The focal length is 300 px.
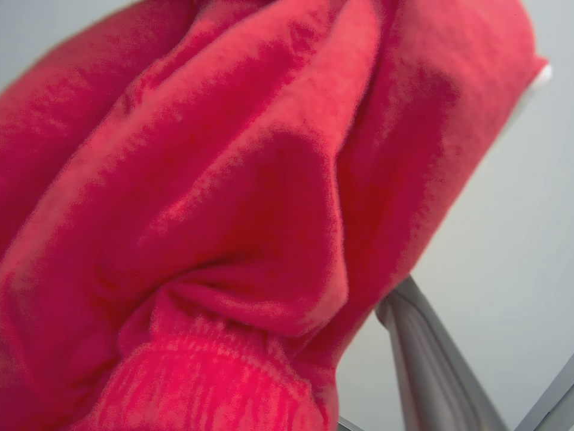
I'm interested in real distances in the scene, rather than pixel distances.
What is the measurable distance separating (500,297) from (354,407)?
40.1 cm

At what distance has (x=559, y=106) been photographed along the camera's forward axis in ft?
1.36

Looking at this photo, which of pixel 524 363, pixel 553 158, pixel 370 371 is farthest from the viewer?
pixel 370 371

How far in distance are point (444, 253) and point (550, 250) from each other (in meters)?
0.17

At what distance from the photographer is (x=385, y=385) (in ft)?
1.98

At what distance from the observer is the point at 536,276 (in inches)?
18.30

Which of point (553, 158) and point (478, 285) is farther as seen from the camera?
point (478, 285)

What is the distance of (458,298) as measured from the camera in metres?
0.52

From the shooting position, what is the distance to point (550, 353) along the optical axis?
46.8 centimetres

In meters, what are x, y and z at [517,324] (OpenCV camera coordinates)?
(0.423, 0.202, 0.486)

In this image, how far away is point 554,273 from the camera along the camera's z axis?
452 mm

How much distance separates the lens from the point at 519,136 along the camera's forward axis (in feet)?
1.46

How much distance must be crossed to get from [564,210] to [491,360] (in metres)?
0.31

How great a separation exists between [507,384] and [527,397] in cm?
4.2

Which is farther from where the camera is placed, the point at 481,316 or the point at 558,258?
the point at 481,316

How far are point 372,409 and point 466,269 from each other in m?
0.38

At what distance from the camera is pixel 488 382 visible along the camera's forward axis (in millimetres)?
511

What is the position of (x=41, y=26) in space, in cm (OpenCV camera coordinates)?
(-46.1, -35.6, 57.2)

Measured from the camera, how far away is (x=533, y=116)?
1.419 ft

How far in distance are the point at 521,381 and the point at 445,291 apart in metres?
0.22

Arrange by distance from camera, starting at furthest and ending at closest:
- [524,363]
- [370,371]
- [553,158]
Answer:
[370,371], [524,363], [553,158]

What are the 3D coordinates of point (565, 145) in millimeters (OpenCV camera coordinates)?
(457, -115, 421)
